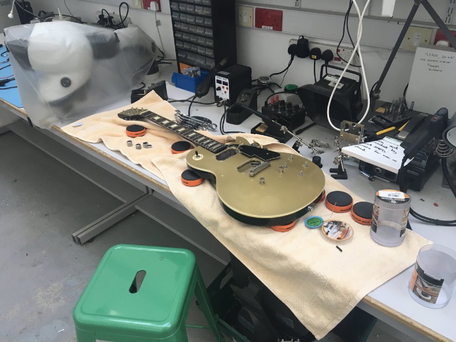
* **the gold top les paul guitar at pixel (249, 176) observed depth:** 5 ft
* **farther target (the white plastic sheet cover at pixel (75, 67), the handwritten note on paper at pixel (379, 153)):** the white plastic sheet cover
